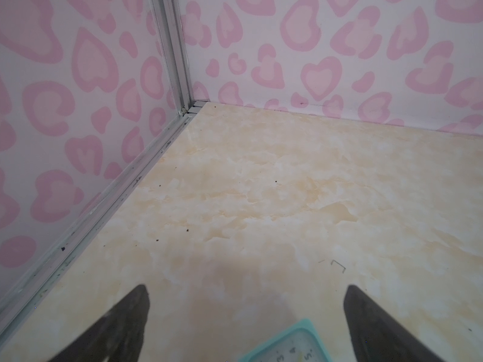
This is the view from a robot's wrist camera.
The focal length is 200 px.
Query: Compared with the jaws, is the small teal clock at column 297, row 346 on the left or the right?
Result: The answer is right.
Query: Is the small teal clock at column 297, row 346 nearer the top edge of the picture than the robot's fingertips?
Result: No.
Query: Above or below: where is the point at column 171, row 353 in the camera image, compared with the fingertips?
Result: In the camera image, the point at column 171, row 353 is below the fingertips.
